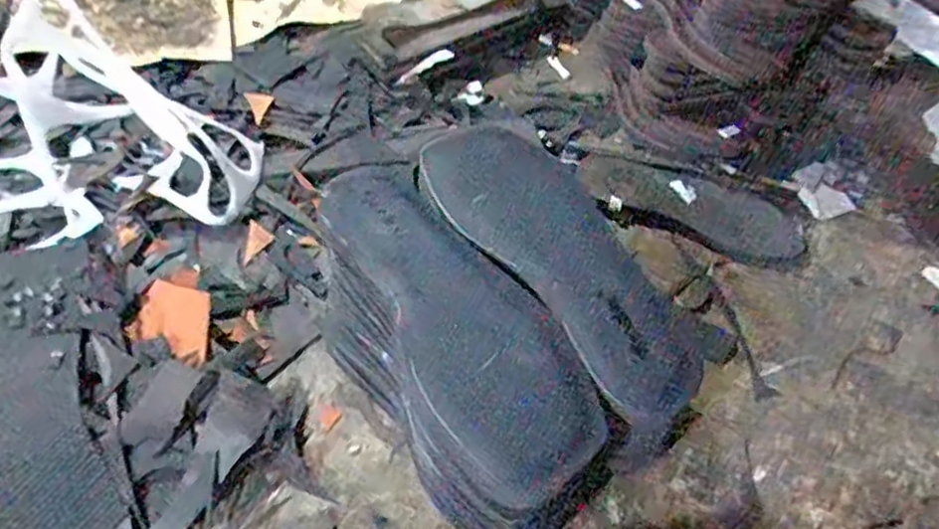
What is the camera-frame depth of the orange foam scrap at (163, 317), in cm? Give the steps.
Edges: (126, 327), (204, 361)
Real size across the line of sight ~ 7.3 cm
Apparent size = sqrt((204 - 126)**2 + (361 - 327)**2) = 85 px
Focal length ~ 700 px
Distance = focal length * real size / apparent size = 700 * 7.3 / 85 = 60.1 cm
